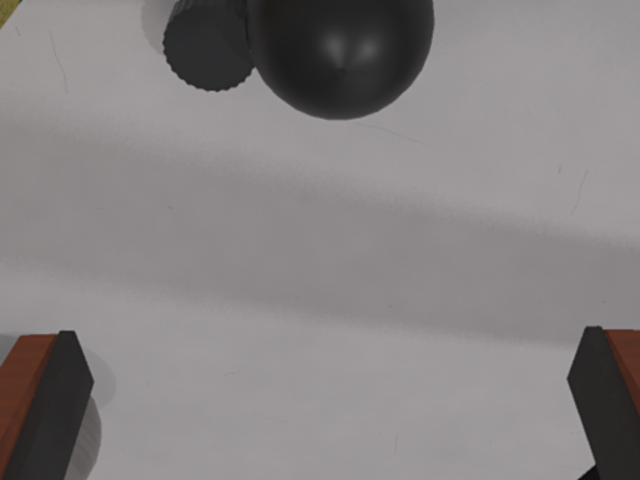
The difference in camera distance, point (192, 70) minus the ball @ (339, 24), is 3.9 cm.
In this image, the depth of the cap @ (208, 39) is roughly 16.5 cm.
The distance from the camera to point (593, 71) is 18.5 cm.
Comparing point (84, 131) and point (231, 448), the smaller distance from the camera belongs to point (84, 131).
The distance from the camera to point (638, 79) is 18.7 cm.
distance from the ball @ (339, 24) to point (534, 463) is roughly 27.1 cm
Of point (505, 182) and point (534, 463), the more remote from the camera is point (534, 463).
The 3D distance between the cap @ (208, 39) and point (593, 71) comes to 10.5 cm.
